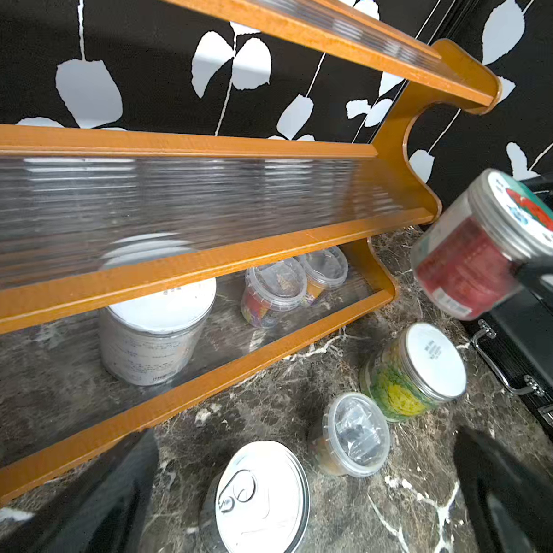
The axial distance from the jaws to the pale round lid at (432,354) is 21.3cm.
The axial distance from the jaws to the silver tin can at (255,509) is 6.7cm.
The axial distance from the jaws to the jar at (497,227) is 13.6cm.
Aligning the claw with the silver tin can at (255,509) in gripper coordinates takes 3.8cm to the left and 16.6cm down.
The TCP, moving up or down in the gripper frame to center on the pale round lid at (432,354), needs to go 15.4cm down.
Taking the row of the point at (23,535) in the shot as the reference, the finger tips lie above it.
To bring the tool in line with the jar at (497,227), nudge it right.
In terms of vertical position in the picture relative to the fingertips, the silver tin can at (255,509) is further down.
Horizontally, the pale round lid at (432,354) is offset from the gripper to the right.
